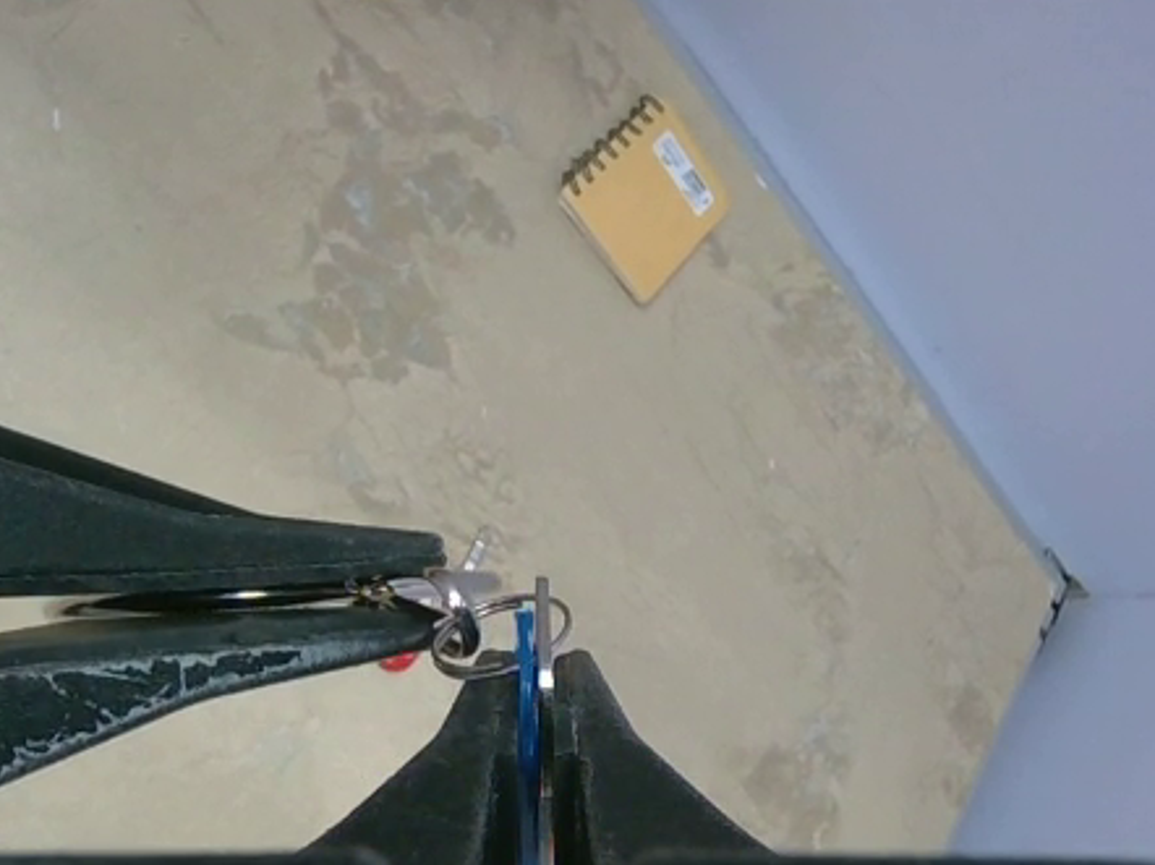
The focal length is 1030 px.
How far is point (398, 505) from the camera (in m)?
0.512
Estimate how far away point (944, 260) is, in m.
0.682
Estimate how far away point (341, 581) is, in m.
0.140
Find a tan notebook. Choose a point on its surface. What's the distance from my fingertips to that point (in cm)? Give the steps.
Where the fingertips would meet: pixel (537, 669), depth ≈ 15.0 cm
Tan notebook: pixel (646, 194), depth ≈ 59.9 cm
Ahead = object depth - fingertip depth = 59.9 - 15.0 = 44.9 cm
Right of the fingertips ≈ 6.0 cm
Down from the fingertips ≈ -22.9 cm
Distance = √(ahead² + right² + down²) = √(44.9² + 6.0² + (-22.9)²) = 50.8 cm
